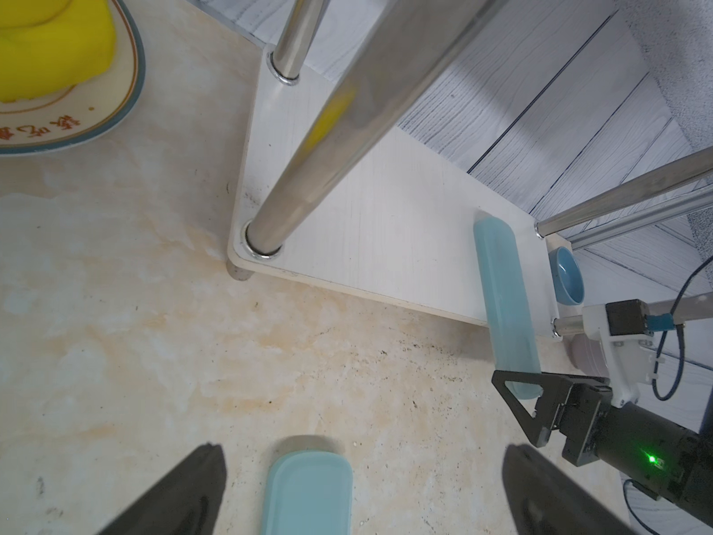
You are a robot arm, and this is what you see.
Seen from the camera, the plate located at (121, 106) lies at a depth of 23 cm.
Of the point at (308, 411) and the point at (673, 119), the lower depth value goes to the point at (308, 411).
The teal pencil case located at (503, 297) sits 36 cm from the camera.
The point at (398, 299) lies at roughly 28 cm from the camera.
The 3D distance between the teal pencil case located at (503, 297) and the plate located at (121, 106) comes to 41 cm.
The real-world distance between the point at (673, 119) and the point at (398, 299) is approximately 56 cm.
Taking depth into account, the point at (308, 411) and the point at (185, 337) are 12 cm apart.
Straight-line distance, the point at (516, 185) to the point at (362, 488): 59 cm.
